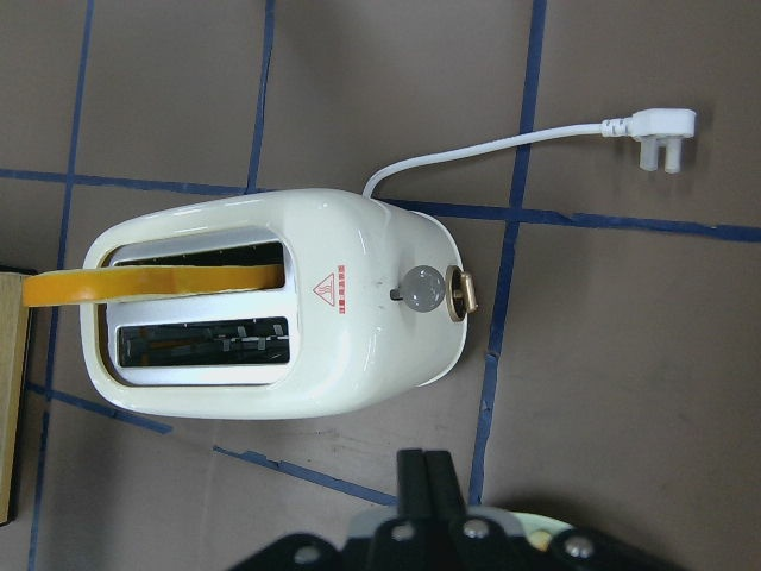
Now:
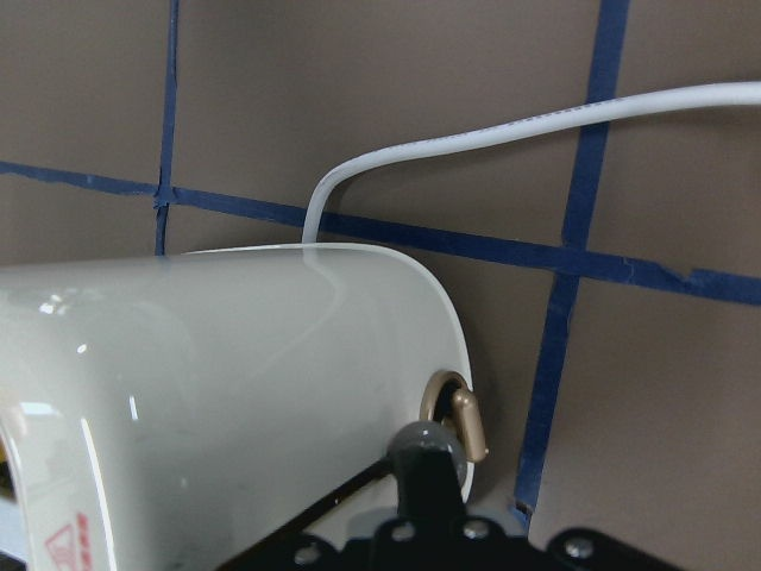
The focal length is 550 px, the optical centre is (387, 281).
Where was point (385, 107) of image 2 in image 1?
[409, 137]
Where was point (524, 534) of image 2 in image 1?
[495, 372]
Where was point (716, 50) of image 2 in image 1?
[578, 110]
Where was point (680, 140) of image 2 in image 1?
[564, 152]
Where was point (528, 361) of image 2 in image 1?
[493, 270]
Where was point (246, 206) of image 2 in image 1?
hidden
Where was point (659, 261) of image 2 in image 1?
[557, 210]
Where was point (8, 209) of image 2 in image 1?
[103, 212]
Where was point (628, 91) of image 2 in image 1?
[539, 128]
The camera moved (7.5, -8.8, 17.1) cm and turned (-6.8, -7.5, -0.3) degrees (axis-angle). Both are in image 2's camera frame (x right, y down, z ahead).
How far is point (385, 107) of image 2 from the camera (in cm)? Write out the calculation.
Match in image 1: (409, 137)
Lens distortion: small
Corrected for the turn = (409, 137) rotated by (6.8, 7.5, 0.3) degrees = (485, 62)
Parallax in x = 485 - 385 = 100 px
Pixels from centre = 485 - 387 = 98 px
Depth = (focal length × move right - pixels from centre × move ahead) / parallax = (550 × 7.5 - 98 × 17.1) / 100 = (4125 - 1675.8) / 100 = 2449.2 / 100 = 24.5 cm
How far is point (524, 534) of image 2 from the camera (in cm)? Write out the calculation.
Match in image 1: (495, 372)
Lens distortion: small
Corrected for the turn = (495, 372) rotated by (6.8, 7.5, 0.3) degrees = (570, 309)
Parallax in y = 309 - 534 = -225 px
Pixels from centre = 309 - 281 = 28 px
Depth = (focal length × move down - pixels from centre × move ahead) / parallax = (550 × (-8.8) - 28 × 17.1) / (-225) = (-4840 - 478.8) / (-225) = -5318.8 / (-225) = 23.6 cm
